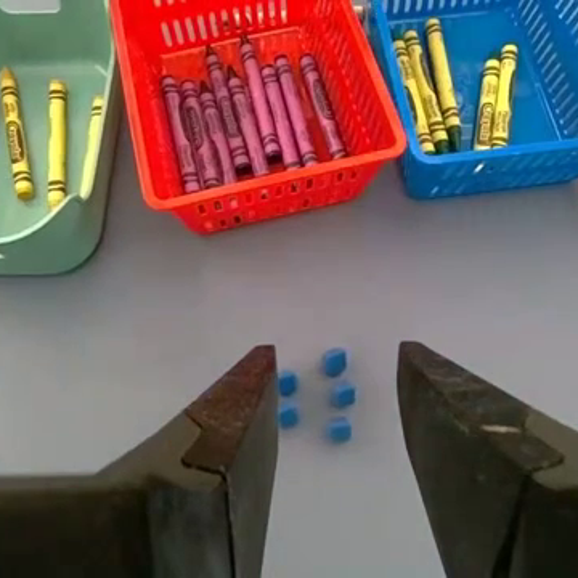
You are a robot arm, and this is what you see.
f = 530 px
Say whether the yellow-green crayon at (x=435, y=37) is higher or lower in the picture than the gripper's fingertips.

higher

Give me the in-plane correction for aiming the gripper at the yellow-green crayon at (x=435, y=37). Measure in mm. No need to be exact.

right by 75 millimetres, then up by 86 millimetres

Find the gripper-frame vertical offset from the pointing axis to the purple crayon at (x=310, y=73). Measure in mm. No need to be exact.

up by 67 millimetres

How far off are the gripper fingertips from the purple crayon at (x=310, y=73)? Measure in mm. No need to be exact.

232 millimetres

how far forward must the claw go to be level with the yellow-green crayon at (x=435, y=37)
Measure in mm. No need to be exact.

236 millimetres

